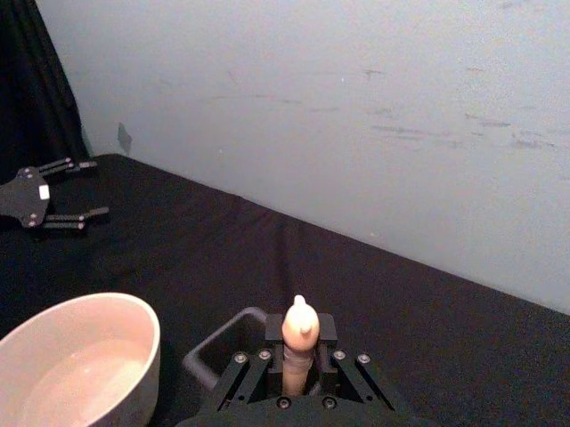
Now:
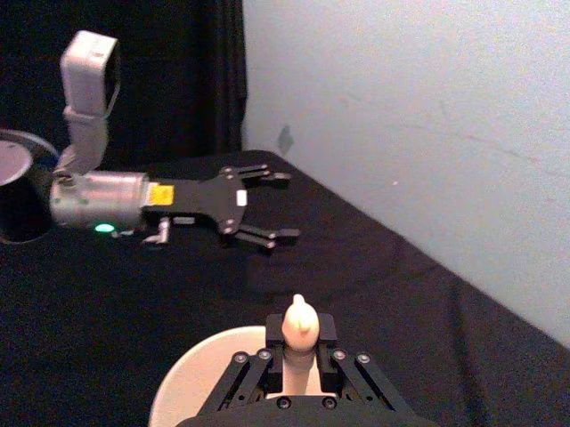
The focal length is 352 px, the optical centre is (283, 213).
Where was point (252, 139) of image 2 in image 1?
[95, 145]
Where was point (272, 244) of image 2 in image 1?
[82, 225]
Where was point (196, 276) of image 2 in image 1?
[32, 282]
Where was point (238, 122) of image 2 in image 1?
[76, 132]
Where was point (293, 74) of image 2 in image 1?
[110, 71]
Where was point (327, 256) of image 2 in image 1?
[169, 230]
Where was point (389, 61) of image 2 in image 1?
[182, 43]
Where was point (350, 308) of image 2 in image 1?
[189, 265]
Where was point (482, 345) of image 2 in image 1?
[299, 261]
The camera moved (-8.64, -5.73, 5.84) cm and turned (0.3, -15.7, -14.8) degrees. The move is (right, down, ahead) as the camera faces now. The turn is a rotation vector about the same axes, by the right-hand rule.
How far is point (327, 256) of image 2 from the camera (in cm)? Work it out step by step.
Same point in image 1: (169, 230)
Lens distortion: small
Corrected for the turn = (169, 230) rotated by (-0.3, 15.7, 14.8) degrees = (267, 215)
Disparity in x = 267 − 327 = -60 px
Pixels from centre = 267 − 283 = -16 px
Depth = (focal length × move right − pixels from centre × move ahead) ÷ disparity = (352 × (-8.64) − (-16) × 5.84) ÷ (-60) = (-3041.28 − (-93.44)) ÷ (-60) = -2947.84 ÷ (-60) = 49.1 cm
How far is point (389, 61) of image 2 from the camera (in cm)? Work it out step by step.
Same point in image 1: (182, 43)
Lens distortion: small
Corrected for the turn = (182, 43) rotated by (-0.3, 15.7, 14.8) degrees = (325, 42)
Disparity in x = 325 − 389 = -64 px
Pixels from centre = 325 − 283 = 42 px
Depth = (focal length × move right − pixels from centre × move ahead) ÷ disparity = (352 × (-8.64) − 42 × 5.84) ÷ (-64) = (-3041.28 − 245.28) ÷ (-64) = -3286.56 ÷ (-64) = 51.4 cm
